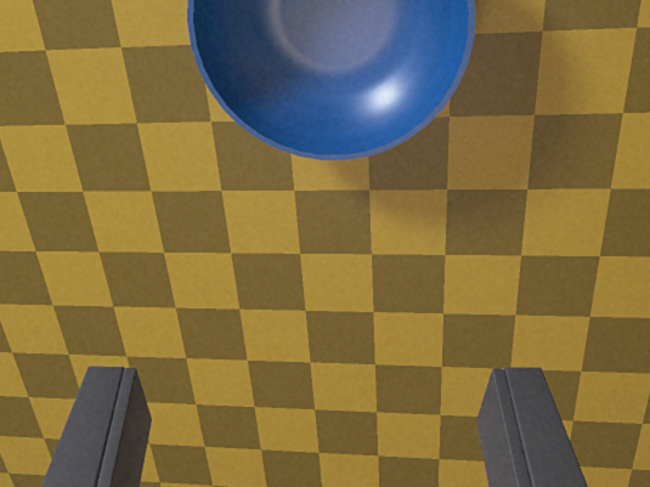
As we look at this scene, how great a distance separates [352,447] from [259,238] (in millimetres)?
189

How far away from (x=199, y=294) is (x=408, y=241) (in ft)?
0.473

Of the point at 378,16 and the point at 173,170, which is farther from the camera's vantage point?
the point at 173,170

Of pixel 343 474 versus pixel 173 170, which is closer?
pixel 173 170

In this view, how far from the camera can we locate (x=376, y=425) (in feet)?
1.663

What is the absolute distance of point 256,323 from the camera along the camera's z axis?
46.9 cm

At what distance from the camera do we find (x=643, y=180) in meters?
0.385

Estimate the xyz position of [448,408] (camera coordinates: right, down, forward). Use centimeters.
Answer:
(8.6, 11.5, 49.0)

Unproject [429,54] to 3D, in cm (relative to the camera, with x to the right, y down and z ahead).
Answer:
(5.2, -9.5, 34.6)

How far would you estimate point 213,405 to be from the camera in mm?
515

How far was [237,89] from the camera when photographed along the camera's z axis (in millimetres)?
356

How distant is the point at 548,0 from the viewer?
34.1cm

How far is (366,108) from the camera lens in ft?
1.199

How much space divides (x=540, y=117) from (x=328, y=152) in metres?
0.115

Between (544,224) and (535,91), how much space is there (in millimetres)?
81

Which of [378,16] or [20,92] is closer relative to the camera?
[378,16]

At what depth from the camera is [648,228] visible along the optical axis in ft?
1.314
